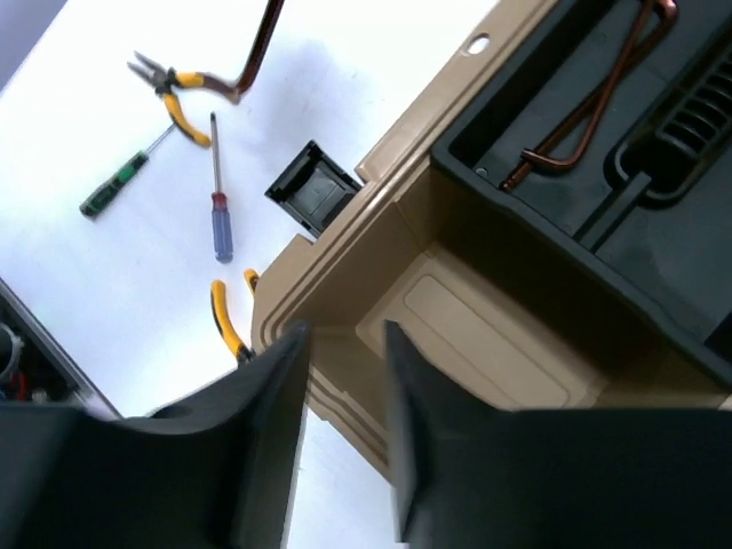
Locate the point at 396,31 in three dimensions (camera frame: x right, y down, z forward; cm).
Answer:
(3.1, -25.9, 46.1)

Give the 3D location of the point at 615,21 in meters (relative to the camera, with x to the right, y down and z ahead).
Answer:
(0.162, -0.169, 0.287)

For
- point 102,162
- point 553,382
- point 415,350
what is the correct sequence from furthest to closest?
point 102,162 → point 553,382 → point 415,350

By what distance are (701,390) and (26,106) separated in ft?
2.49

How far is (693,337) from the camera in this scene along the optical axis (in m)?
0.22

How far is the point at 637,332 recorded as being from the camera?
0.37 metres

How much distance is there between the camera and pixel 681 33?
27.7 centimetres

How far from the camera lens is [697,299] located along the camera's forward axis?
0.846 feet

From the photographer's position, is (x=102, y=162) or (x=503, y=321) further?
(x=102, y=162)

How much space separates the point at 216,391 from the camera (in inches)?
3.46

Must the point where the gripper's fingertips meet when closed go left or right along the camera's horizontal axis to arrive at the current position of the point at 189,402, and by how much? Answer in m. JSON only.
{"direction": "left", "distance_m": 0.026}

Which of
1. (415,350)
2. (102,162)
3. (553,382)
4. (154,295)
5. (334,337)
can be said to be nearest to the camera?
(415,350)

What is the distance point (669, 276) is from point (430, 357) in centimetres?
20.5

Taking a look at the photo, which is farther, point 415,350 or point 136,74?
point 136,74

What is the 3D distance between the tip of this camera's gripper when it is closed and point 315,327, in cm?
18.0

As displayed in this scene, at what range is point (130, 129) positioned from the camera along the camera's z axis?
526 mm

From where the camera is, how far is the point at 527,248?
400mm

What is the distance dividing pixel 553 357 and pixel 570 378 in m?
0.02

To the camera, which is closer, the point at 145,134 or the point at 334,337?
the point at 334,337

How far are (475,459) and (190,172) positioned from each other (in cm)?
52.0

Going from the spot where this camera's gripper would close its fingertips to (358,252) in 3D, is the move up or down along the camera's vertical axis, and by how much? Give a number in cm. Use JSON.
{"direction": "up", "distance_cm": 3.5}

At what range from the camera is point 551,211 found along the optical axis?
283 millimetres

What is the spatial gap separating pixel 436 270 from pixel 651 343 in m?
0.18

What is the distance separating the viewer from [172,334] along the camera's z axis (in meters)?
0.48

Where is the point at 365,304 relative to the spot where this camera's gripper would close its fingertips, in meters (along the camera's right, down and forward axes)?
(0.006, 0.004, 0.247)

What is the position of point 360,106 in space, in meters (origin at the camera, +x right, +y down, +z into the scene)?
(-0.006, -0.179, 0.460)

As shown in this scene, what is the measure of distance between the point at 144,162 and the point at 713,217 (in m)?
0.54
